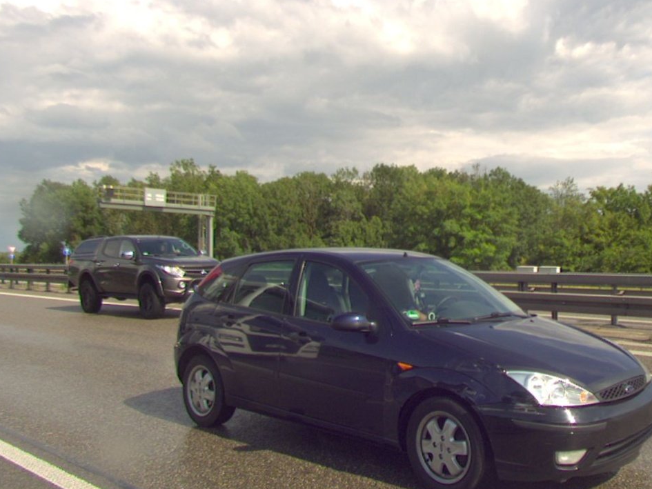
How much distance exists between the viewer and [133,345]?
37.3ft

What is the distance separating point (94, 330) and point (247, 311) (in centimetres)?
840

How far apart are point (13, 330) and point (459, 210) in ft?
139

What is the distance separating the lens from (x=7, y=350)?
38.0 feet

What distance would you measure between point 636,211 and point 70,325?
54.0m

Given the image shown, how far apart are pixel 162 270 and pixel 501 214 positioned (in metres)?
40.7

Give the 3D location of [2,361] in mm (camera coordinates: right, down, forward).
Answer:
(-4477, 1586, 10322)

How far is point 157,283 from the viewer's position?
1557cm

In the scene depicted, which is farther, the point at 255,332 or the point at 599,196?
the point at 599,196

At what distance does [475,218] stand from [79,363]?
144 feet

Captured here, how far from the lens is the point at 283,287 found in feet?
18.9

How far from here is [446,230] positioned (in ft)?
168

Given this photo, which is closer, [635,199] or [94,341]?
[94,341]

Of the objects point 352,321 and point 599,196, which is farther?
point 599,196

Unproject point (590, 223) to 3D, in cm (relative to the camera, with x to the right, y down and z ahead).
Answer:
(2131, -171, 5328)

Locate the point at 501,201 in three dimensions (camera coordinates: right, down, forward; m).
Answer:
(13.69, -3.24, 52.25)

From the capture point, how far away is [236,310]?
5.58 meters

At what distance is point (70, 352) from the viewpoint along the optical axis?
425 inches

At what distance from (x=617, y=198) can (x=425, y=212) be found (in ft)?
65.8

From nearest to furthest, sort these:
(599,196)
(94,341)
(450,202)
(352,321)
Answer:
(352,321), (94,341), (450,202), (599,196)

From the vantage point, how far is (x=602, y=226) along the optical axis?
50018mm

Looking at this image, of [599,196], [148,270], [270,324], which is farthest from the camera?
[599,196]

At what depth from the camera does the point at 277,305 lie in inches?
228
